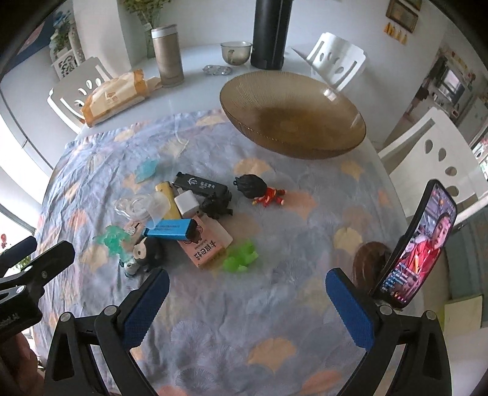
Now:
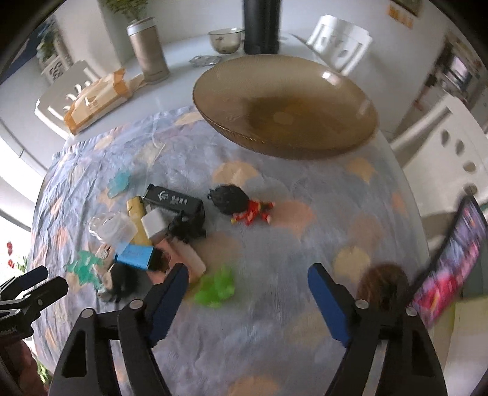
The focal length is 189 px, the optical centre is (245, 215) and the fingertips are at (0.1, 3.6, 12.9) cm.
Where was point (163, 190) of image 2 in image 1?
[192, 177]
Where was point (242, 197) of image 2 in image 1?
[261, 184]
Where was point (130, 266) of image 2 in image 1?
[164, 238]
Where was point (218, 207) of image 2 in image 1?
[242, 191]
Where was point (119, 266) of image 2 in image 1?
[151, 239]
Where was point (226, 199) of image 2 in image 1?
[250, 184]
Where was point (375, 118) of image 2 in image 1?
[364, 129]
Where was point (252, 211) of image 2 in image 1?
[269, 196]
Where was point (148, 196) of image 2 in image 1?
[177, 181]
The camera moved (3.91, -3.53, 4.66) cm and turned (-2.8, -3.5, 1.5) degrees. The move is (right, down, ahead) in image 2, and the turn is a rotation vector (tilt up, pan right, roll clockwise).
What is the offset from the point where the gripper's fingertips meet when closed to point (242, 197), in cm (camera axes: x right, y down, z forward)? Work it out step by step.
Match in image 1: (261, 184)
Lens distortion: small
Without the rotation = (261, 184) rotated by (2.8, 3.5, -1.5) degrees = (272, 174)
Disparity in x = 272 − 242 = 30 px
Pixels from centre = 272 − 245 = 27 px
Depth = (focal length × move right − pixels from centre × move ahead) / disparity = (189 × 3.91 − 27 × 4.66) / 30 = (738.99 − 125.82) / 30 = 613.17 / 30 = 20.4 cm
Right of the camera = (x − centre x) × depth / focal length = (242 − 245) × 20.4 / 189 = -0.3 cm
Down from the camera = (y − centre y) × depth / focal length = (197 − 215) × 20.4 / 189 = -1.9 cm
From the fingertips = (right, down, depth) − fingertips = (-0.3, -1.9, 20.4) − (0.1, 3.6, 12.9) = (-0.4, -5.5, 7.5) cm
Would the fingertips close on that exact spot? no
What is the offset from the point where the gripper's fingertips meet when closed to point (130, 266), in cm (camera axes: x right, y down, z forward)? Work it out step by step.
Match in image 1: (164, 238)
Lens distortion: too large to triangulate
Depth ≈ 18.2 cm
Right of the camera ≈ -13.3 cm
Down from the camera ≈ 5.9 cm
From the fingertips = (right, down, depth) − fingertips = (-13.3, 5.9, 18.2) − (0.1, 3.6, 12.9) = (-13.4, 2.3, 5.3) cm
Would the fingertips close on that exact spot? no
